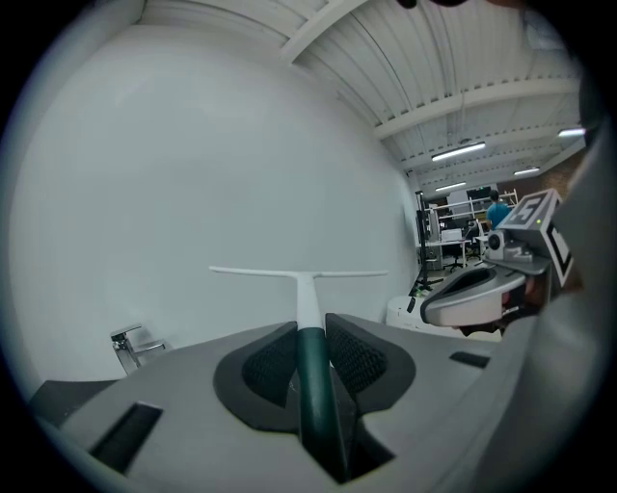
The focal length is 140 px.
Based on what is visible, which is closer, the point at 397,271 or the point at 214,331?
the point at 214,331

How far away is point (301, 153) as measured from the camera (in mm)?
735

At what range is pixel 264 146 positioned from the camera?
583mm

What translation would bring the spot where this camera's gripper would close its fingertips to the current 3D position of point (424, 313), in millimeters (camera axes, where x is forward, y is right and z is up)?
(14, 117, -20)

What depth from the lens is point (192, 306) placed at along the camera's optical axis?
0.356m

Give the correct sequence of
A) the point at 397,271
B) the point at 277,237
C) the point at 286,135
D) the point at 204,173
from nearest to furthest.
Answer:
the point at 204,173, the point at 277,237, the point at 286,135, the point at 397,271

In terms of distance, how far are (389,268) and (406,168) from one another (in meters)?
3.219

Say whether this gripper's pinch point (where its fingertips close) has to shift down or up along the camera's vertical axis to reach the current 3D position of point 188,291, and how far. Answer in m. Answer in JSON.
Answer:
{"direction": "down", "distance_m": 0.085}

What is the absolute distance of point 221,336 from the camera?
15.71 inches

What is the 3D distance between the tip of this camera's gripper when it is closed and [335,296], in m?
0.740

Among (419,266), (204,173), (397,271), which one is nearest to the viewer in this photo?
(204,173)

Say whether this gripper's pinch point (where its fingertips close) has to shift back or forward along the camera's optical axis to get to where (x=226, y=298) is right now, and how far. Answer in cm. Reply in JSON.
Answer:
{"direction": "forward", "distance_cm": 32.2}

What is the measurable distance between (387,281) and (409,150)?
2948 millimetres

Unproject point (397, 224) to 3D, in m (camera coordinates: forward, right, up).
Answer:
(1.872, 1.261, 0.296)

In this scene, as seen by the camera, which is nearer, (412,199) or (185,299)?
(185,299)

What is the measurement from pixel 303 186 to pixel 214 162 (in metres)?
0.425

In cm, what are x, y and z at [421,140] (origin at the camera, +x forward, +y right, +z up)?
(200.8, 217.2, 203.8)

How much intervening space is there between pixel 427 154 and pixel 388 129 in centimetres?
168.7

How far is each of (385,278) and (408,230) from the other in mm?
1603

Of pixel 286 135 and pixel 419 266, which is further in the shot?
pixel 419 266

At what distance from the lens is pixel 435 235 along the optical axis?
9.392 feet

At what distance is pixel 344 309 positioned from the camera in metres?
0.849

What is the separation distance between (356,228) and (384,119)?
2.029m

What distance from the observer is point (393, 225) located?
172.9cm

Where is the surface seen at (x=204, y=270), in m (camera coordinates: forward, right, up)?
(0.399, -0.328, -0.078)

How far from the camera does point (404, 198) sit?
2.479 m

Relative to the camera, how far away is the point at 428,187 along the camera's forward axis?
4415 mm
